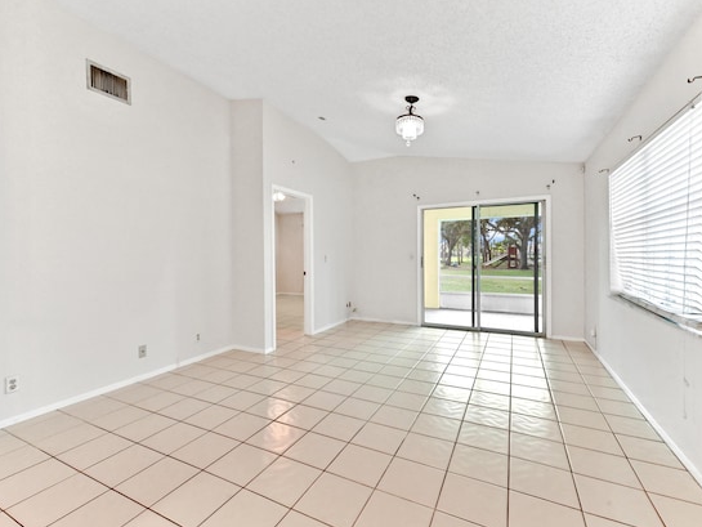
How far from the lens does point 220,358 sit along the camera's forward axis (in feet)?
12.9

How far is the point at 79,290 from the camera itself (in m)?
2.79

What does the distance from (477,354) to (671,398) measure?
2.05m

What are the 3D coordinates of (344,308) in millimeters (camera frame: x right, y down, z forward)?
(-127, 819, 6135)

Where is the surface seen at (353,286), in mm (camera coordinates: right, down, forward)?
(37, 437, 6353)

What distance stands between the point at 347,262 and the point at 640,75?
448cm

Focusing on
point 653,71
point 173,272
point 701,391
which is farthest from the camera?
point 173,272

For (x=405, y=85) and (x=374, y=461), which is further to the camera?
(x=405, y=85)

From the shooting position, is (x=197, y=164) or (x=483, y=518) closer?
(x=483, y=518)

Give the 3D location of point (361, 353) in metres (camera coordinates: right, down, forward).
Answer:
(0.12, 1.13, 4.23)

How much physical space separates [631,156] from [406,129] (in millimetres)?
1906

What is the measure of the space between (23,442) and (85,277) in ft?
4.09

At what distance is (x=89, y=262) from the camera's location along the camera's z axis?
9.37ft

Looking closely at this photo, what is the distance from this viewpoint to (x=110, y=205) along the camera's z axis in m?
3.01

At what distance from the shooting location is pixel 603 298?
3.83m

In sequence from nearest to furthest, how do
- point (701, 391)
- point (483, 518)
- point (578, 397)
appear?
point (483, 518) < point (701, 391) < point (578, 397)

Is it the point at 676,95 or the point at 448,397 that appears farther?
the point at 448,397

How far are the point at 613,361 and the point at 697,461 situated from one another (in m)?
1.73

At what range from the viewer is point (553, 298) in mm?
4910

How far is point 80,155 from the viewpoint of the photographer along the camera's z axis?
280 cm

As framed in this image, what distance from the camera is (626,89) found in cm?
265

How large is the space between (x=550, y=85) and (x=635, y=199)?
1.19 meters

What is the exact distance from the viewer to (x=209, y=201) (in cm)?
400
